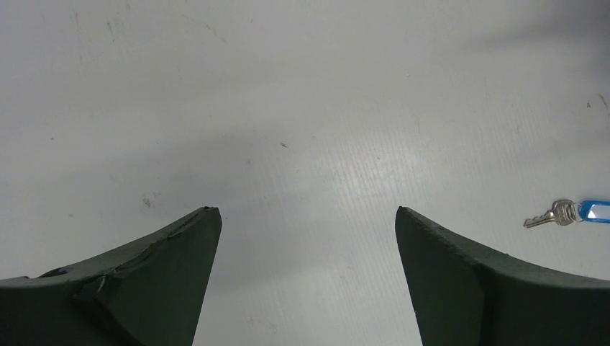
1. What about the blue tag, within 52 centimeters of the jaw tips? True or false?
true
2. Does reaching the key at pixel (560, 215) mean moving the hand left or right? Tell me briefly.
My answer: right.
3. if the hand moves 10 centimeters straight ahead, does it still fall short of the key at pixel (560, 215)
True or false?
false
